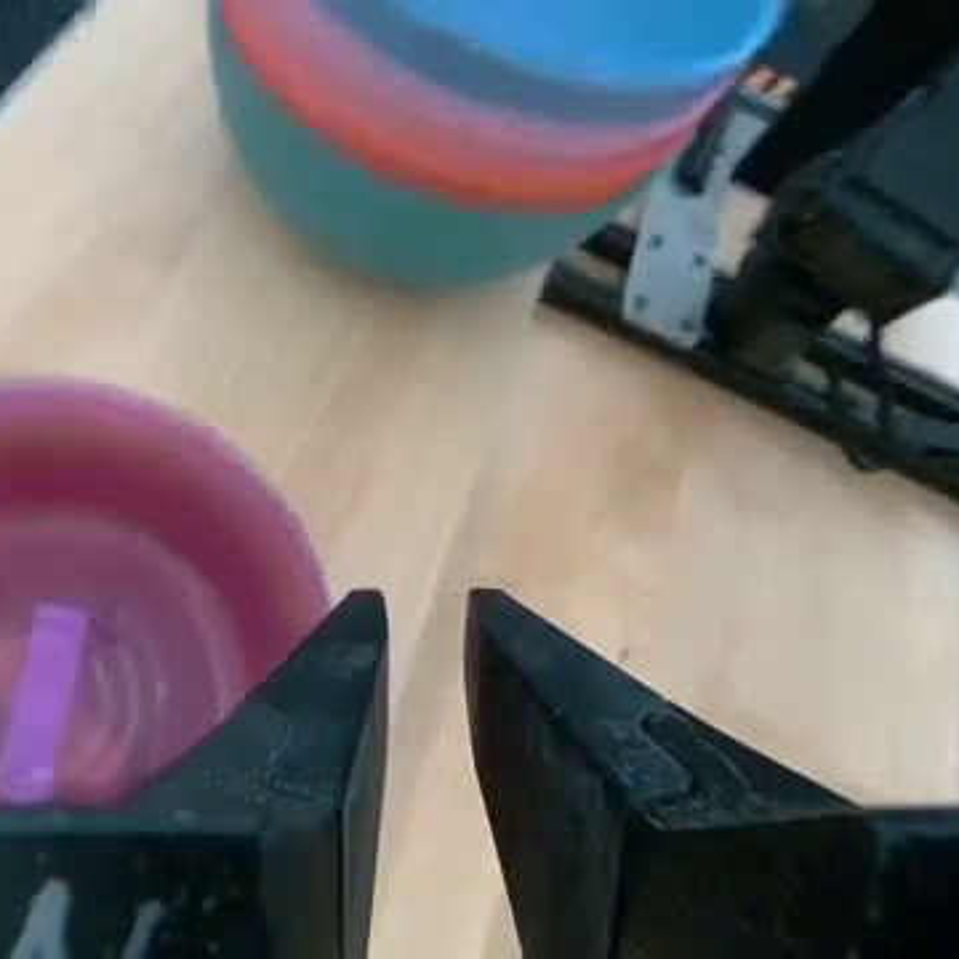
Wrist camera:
Q: Find: distance between gripper tips and the blue bowl located at x=414, y=238.
A: 17.3 cm
